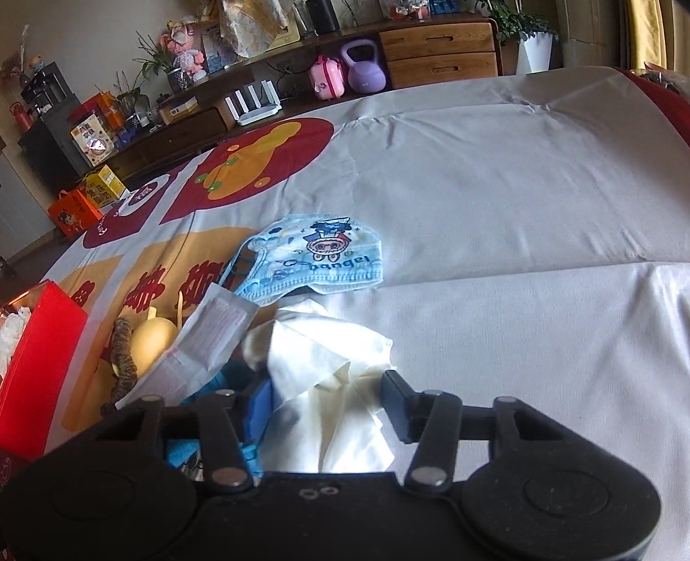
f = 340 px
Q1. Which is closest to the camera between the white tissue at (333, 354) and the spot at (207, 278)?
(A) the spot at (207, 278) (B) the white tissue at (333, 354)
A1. (B) the white tissue at (333, 354)

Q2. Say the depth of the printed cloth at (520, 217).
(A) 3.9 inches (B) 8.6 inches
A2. (B) 8.6 inches

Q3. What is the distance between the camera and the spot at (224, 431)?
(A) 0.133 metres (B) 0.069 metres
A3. (B) 0.069 metres

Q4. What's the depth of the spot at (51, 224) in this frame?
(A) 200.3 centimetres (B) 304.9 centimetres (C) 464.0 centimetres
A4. (A) 200.3 centimetres

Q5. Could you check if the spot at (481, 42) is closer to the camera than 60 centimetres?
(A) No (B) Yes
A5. (A) No

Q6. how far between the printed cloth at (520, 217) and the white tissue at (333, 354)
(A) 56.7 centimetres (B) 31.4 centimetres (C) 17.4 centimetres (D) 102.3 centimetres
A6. (C) 17.4 centimetres

